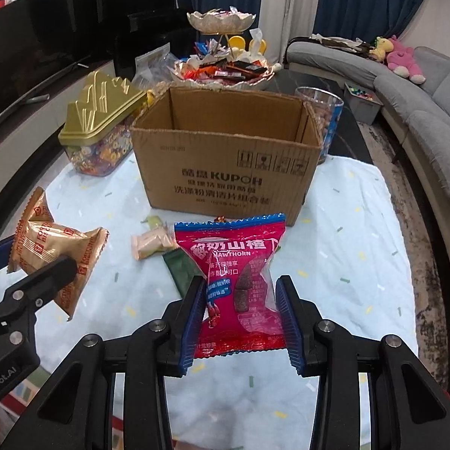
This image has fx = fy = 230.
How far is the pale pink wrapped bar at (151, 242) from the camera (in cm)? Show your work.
Real span ≈ 3.2 cm
Opposite edges: (147, 231), (156, 253)
Span in the image = sqrt((156 - 147)^2 + (253 - 231)^2) = 24 px
Depth = focal length * real span / span in the image = 230 * 3.2 / 24 = 30.7 cm
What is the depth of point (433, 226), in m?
0.882
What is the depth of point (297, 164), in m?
0.256
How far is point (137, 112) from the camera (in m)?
0.436
